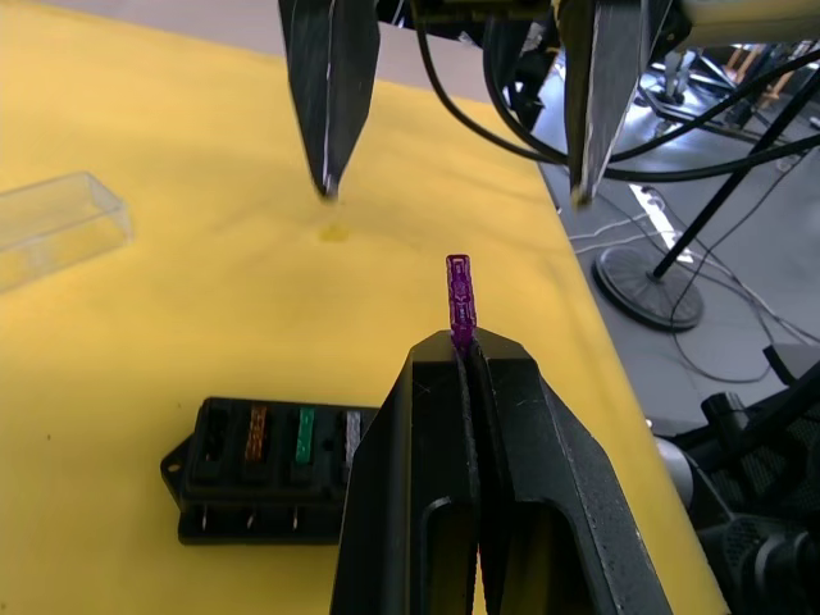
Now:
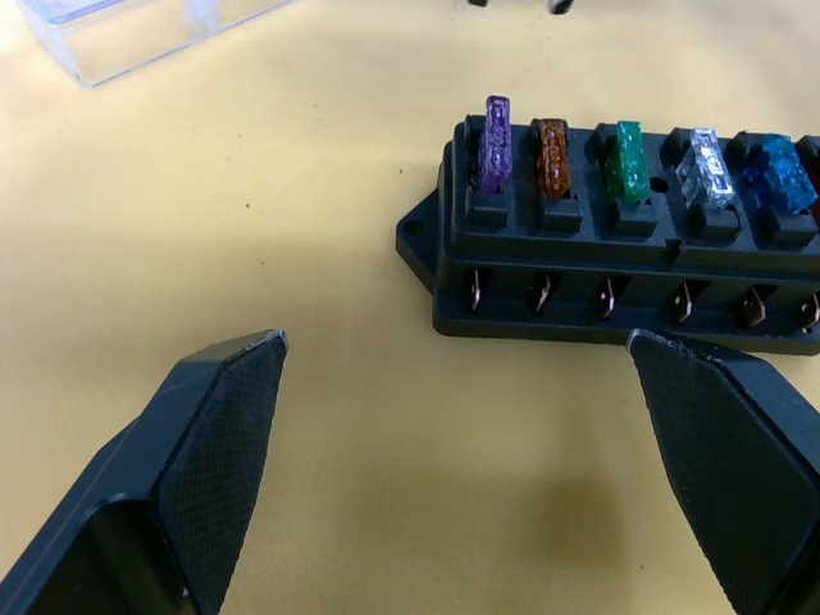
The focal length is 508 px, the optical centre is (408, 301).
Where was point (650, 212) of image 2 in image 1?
[309, 472]
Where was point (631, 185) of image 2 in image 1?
[299, 454]
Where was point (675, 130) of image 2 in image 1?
[344, 407]
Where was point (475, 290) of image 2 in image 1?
[204, 518]
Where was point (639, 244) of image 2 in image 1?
[305, 490]
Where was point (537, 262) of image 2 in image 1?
[242, 501]
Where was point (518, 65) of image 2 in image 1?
[285, 313]
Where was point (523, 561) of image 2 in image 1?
out of view
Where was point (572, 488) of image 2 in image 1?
out of view
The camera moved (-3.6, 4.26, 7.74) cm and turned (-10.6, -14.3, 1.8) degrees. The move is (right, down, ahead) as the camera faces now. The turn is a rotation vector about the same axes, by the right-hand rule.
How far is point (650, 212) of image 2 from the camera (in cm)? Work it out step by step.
In image 1: (309, 472)
Lens distortion: small
Corrected for the turn = (309, 472) rotated by (10.6, 14.3, -1.8) degrees = (442, 371)
Shift in x = 442 - 650 = -208 px
Pixels from centre = 442 - 408 = 34 px
Depth = (focal length × move right - pixels from centre × move ahead) / shift = (508 × (-3.6) - 34 × 7.74) / (-208) = (-1828.8 - 263.16) / (-208) = -2091.96 / (-208) = 10.1 cm
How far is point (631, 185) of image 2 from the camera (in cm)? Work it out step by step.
In image 1: (299, 454)
Lens distortion: small
Corrected for the turn = (299, 454) rotated by (10.6, 14.3, -1.8) degrees = (432, 355)
Shift in x = 432 - 631 = -199 px
Pixels from centre = 432 - 408 = 24 px
Depth = (focal length × move right - pixels from centre × move ahead) / shift = (508 × (-3.6) - 24 × 7.74) / (-199) = (-1828.8 - 185.76) / (-199) = -2014.56 / (-199) = 10.1 cm
